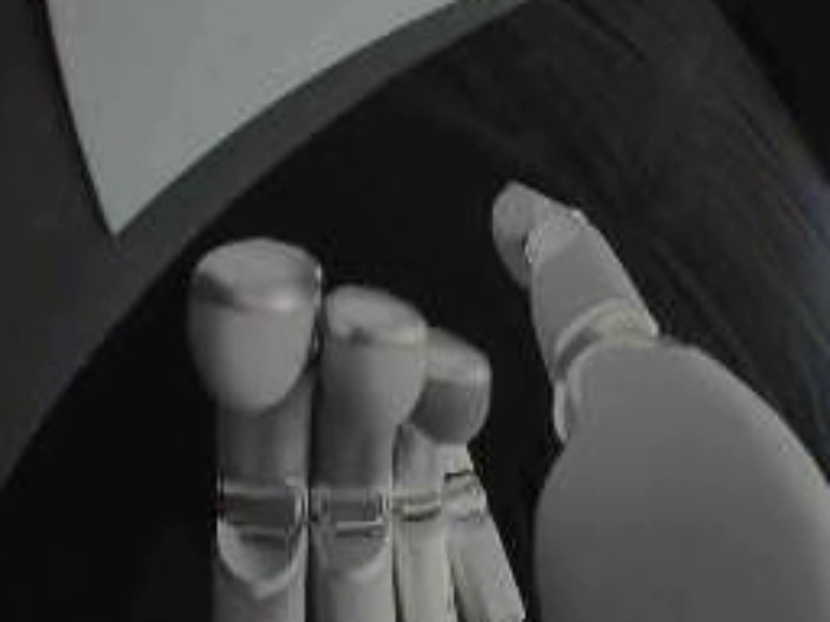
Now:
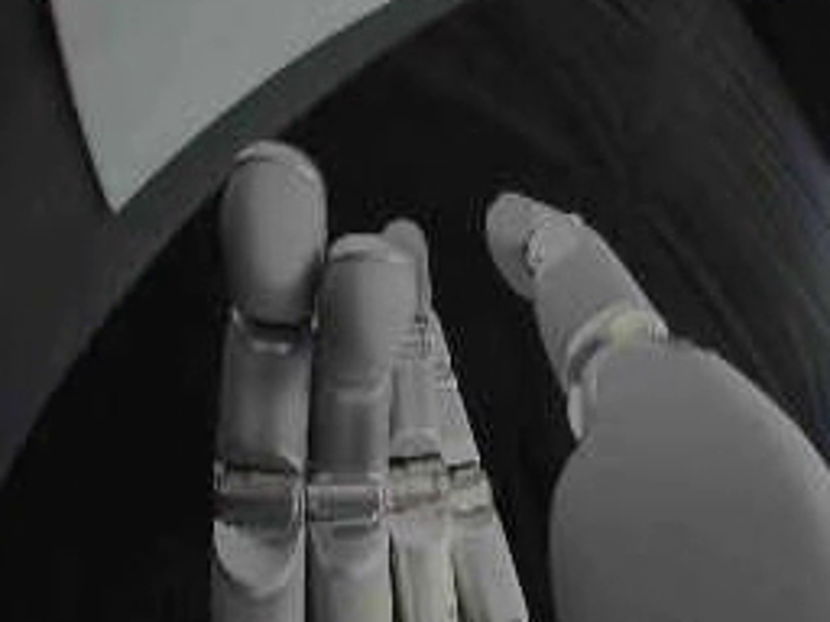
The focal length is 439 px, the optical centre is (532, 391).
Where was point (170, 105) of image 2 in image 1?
[167, 132]
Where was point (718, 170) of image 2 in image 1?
[722, 201]
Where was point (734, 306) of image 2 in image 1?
[740, 336]
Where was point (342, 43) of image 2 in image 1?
[341, 76]
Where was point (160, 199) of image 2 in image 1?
[159, 225]
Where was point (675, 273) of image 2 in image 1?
[680, 305]
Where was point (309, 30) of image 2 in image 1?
[306, 62]
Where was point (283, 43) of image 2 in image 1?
[280, 74]
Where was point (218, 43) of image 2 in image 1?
[215, 73]
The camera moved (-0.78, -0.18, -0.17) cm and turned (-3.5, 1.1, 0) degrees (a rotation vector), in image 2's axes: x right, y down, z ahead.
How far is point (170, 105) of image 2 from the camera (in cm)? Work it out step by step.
In image 1: (167, 132)
Lens distortion: too large to triangulate
Depth by eye: about 11.6 cm
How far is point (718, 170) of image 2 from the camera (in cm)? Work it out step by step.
In image 1: (722, 201)
Lens distortion: too large to triangulate
Depth by eye: about 142.6 cm
